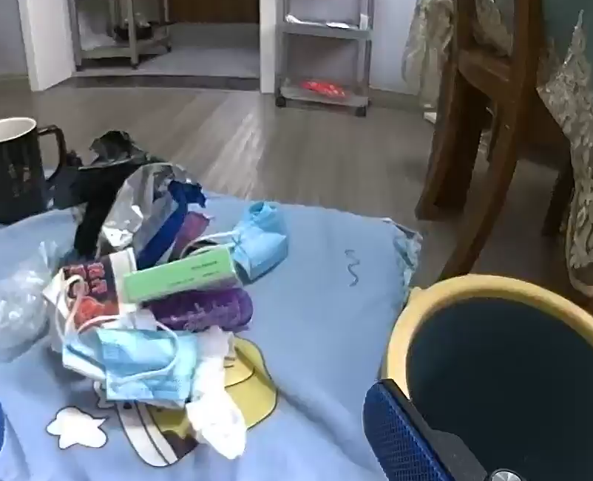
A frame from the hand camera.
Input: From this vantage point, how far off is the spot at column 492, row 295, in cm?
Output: 40.3 centimeters
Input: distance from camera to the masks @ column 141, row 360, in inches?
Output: 10.7 inches
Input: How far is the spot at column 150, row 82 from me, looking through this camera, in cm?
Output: 196.2 centimeters
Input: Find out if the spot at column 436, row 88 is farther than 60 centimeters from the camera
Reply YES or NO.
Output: YES
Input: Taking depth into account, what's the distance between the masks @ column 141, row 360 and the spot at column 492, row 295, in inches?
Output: 12.5 inches
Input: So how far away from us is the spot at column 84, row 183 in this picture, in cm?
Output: 33.5 centimeters
